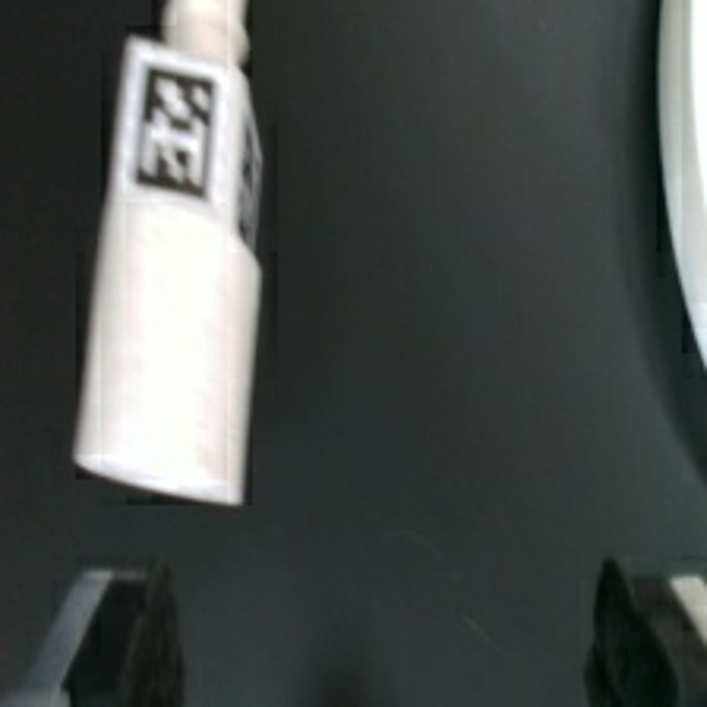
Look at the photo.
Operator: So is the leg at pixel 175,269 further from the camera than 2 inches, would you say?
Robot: yes
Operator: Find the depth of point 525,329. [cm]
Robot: roughly 16.8 centimeters
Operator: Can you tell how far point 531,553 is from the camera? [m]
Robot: roughly 0.165 meters
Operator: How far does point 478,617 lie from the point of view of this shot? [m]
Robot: roughly 0.164 meters
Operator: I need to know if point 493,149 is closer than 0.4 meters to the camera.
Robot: yes
